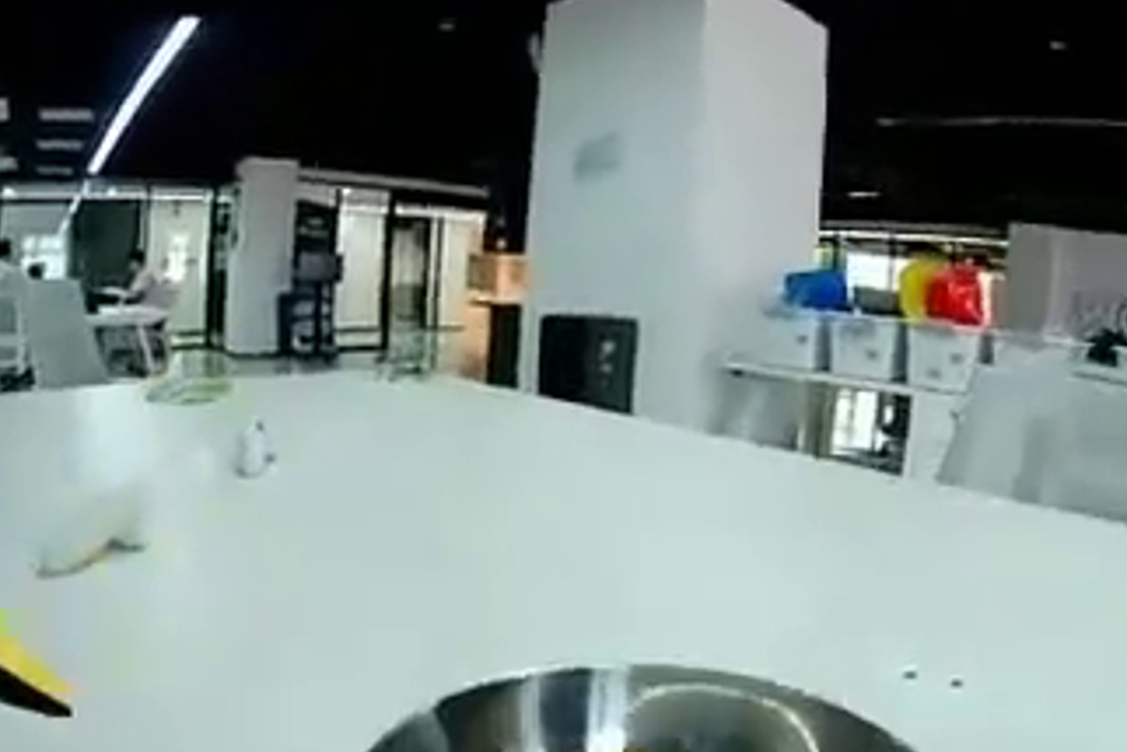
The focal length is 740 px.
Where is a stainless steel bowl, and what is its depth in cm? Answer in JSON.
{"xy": [747, 729], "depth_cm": 26.9}
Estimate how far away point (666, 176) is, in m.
2.913
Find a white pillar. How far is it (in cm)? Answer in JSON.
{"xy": [684, 82], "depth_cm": 284.3}
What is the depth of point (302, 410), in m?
1.276
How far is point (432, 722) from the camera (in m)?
0.249
